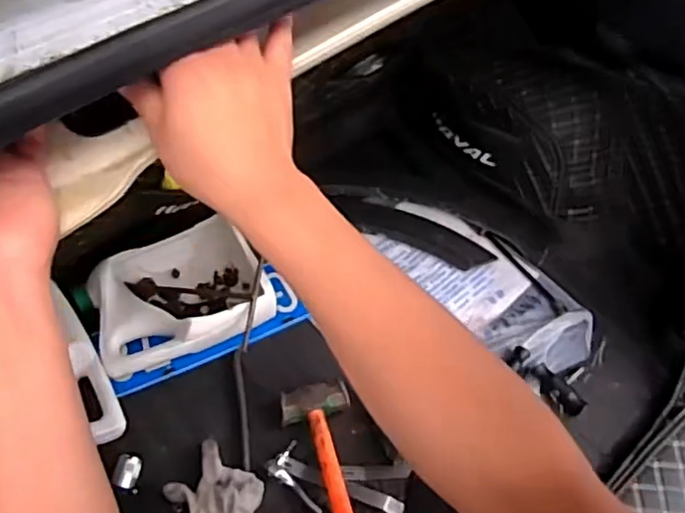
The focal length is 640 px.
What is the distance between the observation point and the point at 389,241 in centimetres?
122.4

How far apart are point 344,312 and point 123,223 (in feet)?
2.501

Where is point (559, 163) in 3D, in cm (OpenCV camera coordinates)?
(37.1, -15.7, 114.5)

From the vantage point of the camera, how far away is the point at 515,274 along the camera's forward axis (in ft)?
3.860

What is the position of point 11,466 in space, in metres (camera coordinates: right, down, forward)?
(-0.163, 0.103, 0.300)

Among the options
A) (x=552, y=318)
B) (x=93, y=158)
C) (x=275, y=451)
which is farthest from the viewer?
(x=552, y=318)

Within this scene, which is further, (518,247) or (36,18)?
(518,247)

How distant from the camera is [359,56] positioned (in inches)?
43.56

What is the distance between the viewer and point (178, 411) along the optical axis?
995 mm

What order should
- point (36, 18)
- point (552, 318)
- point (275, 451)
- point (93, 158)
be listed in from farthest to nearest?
point (552, 318), point (275, 451), point (93, 158), point (36, 18)

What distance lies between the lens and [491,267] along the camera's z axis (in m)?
1.180

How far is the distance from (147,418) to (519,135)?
795mm

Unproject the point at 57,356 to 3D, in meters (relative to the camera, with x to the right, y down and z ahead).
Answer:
(-0.152, 0.053, 0.330)

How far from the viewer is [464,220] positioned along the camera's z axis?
1230 mm

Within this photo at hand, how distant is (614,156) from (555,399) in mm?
436

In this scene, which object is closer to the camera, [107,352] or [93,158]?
[93,158]

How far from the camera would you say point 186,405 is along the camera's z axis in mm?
1003

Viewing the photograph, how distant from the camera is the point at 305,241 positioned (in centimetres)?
34.5

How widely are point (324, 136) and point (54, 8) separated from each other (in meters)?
0.988

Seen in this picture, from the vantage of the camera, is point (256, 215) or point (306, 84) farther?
point (306, 84)

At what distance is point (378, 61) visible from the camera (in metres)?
1.127

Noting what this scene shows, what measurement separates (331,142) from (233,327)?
0.469 meters

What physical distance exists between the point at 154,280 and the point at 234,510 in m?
0.439
